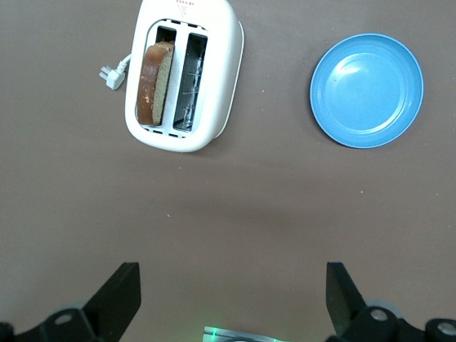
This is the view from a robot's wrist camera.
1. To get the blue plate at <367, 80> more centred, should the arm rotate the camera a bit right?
yes
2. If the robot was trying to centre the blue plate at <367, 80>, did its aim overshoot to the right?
no
